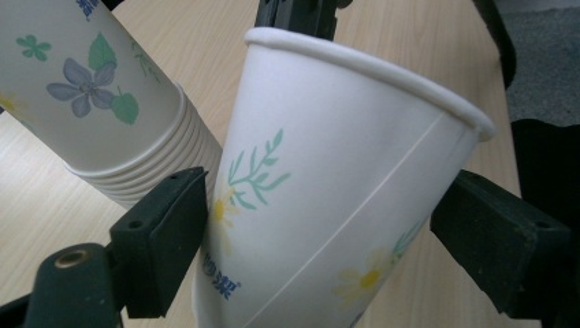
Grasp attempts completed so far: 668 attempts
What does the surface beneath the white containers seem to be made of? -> Pale wood or wood-effect laminate
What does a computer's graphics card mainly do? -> Renders images for display
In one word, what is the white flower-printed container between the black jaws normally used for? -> Drinking
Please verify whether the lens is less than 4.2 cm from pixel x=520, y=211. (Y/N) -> N
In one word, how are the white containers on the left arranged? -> Stacked
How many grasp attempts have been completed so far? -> So far, 668 grasp attempts have been completed.
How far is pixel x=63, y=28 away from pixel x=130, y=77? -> 2.8 cm
